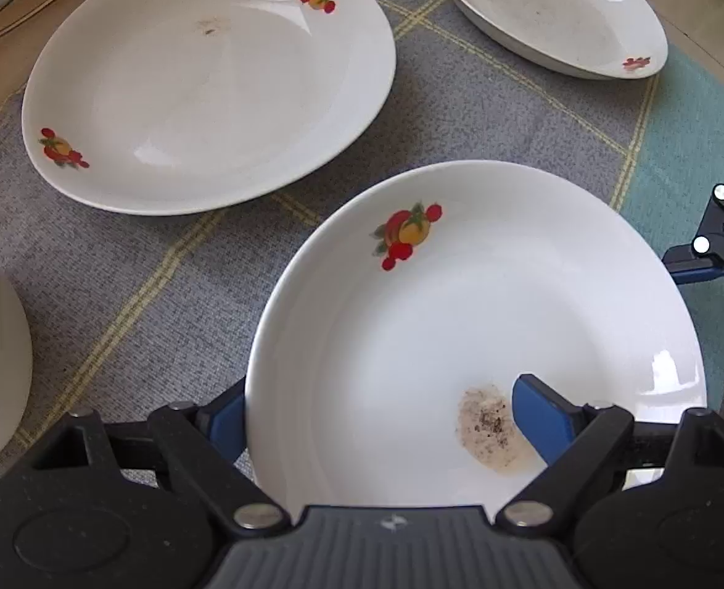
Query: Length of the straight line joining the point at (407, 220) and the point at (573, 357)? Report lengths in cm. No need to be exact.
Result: 8
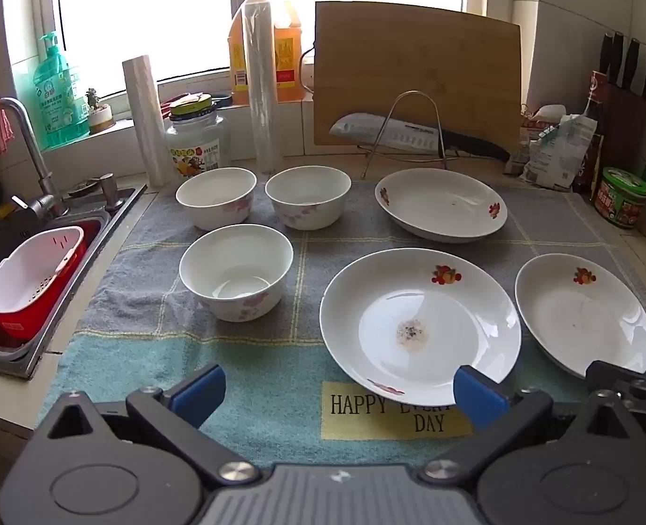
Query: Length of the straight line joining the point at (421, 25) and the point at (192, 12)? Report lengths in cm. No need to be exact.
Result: 49
